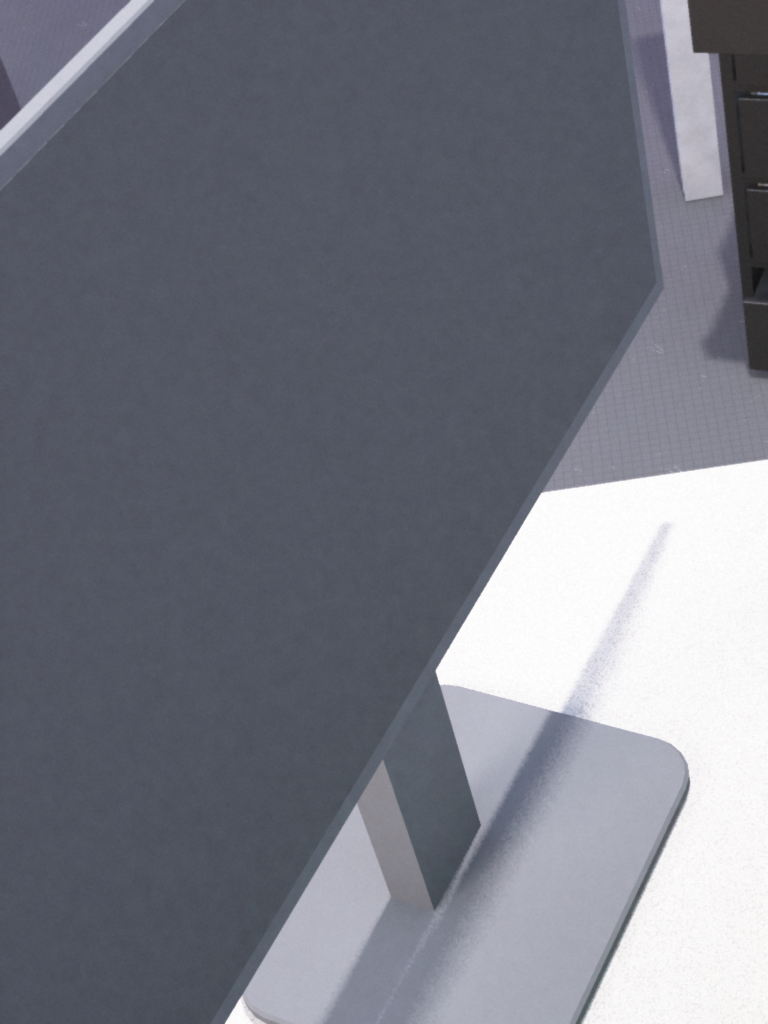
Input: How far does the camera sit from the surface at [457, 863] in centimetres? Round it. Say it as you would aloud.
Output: ninety-five centimetres
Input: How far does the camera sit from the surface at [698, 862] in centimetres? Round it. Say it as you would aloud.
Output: ninety-four centimetres
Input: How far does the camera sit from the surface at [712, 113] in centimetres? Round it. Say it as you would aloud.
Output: two hundred seventy-six centimetres
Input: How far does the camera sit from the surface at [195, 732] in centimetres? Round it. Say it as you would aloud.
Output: sixty-nine centimetres
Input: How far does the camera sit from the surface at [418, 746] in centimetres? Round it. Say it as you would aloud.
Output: eighty-eight centimetres
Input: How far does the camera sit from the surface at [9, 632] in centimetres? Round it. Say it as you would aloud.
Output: fifty-eight centimetres
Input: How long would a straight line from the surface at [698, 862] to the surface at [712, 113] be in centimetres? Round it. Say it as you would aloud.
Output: two hundred one centimetres
